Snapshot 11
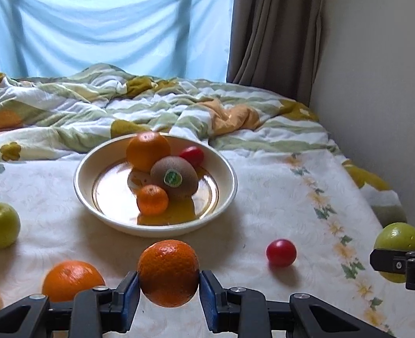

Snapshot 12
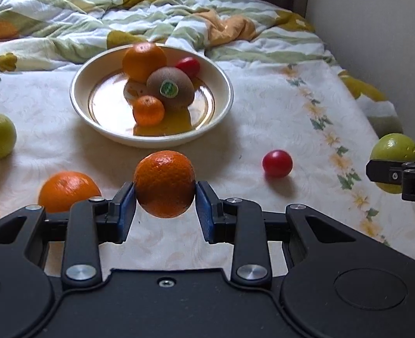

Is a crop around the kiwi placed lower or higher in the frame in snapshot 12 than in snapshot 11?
higher
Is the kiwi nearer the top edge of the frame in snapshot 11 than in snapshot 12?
no
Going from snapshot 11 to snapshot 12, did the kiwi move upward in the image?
yes
